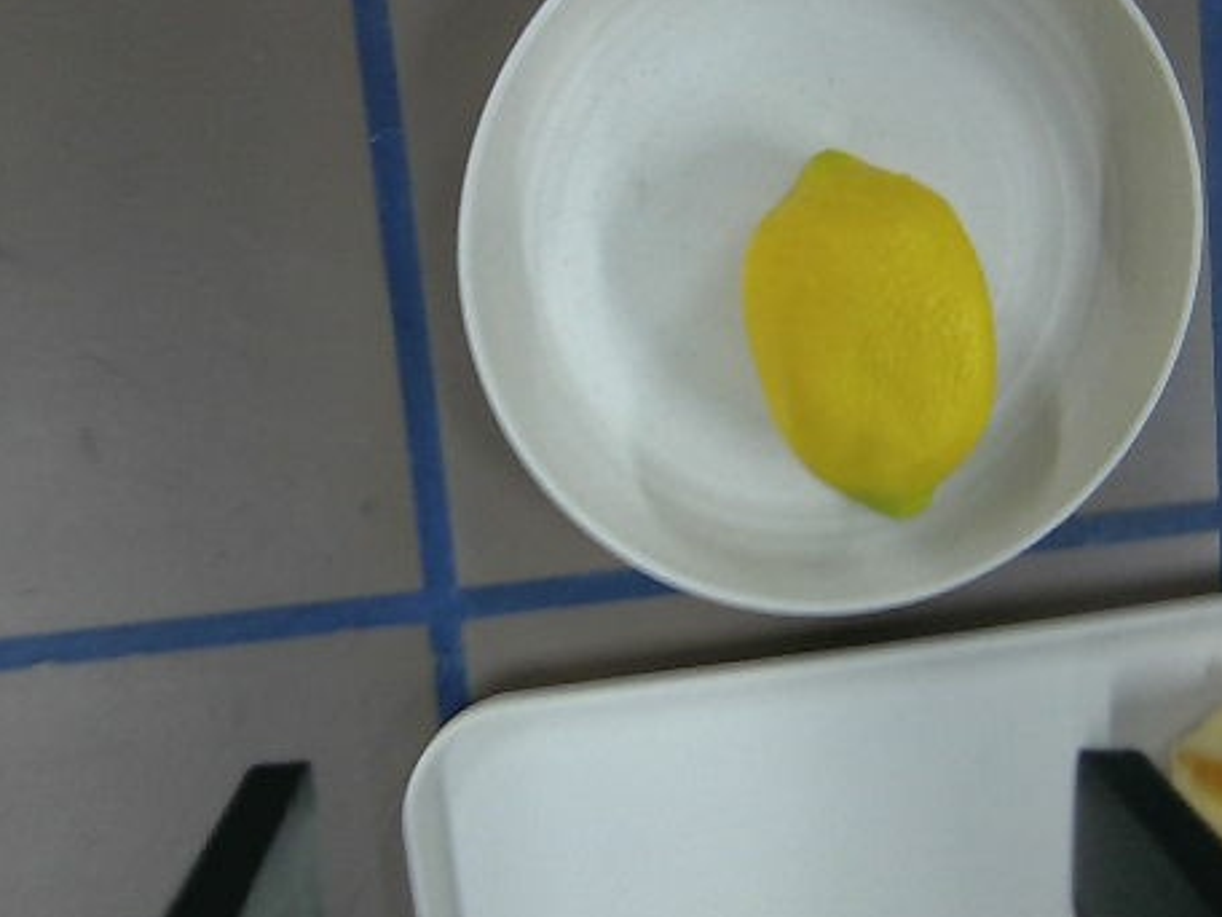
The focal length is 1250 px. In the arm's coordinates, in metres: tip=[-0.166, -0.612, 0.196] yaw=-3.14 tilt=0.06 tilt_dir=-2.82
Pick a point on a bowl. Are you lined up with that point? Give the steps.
Bowl: pixel (885, 12)
Going straight down, the gripper lands at: (602, 487)
Gap right in the image: about 0.079 m
Gap up in the image: about 0.127 m
Image right, in the arm's axes = (cos(yaw), sin(yaw)) = (cos(-3.14), sin(-3.14)) = (-1.000, -0.002)
Image up, in the arm's axes = (-sin(yaw), cos(yaw)) = (0.002, -1.000)
Move = gap right * image right + gap up * image up = 0.079 * (-1.000, -0.002) + 0.127 * (0.002, -1.000) = (-0.079, -0.127) m
Target = tip + move = (-0.166, -0.612) + (-0.079, -0.127) = (-0.245, -0.739) m
Length of the move = sqrt((-0.079)^2 + (-0.127)^2) = 0.150 m
Lined up (within 0.02 m)? 0.150 >= 0.02, so no
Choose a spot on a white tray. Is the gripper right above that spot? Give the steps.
White tray: pixel (832, 816)
Going straight down, the gripper lands at: (602, 487)
Gap right in the image: about 0.068 m
Gap up in the image: about -0.108 m
Image right, in the arm's axes = (cos(yaw), sin(yaw)) = (cos(-3.14), sin(-3.14)) = (-1.000, -0.002)
Image up, in the arm's axes = (-sin(yaw), cos(yaw)) = (0.002, -1.000)
Move = gap right * image right + gap up * image up = 0.068 * (-1.000, -0.002) + (-0.108) * (0.002, -1.000) = (-0.068, 0.108) m
Target = tip + move = (-0.166, -0.612) + (-0.068, 0.108) = (-0.234, -0.504) m
Length of the move = sqrt((-0.068)^2 + 0.108^2) = 0.128 m
Lined up (within 0.02 m)? 0.128 >= 0.02, so no
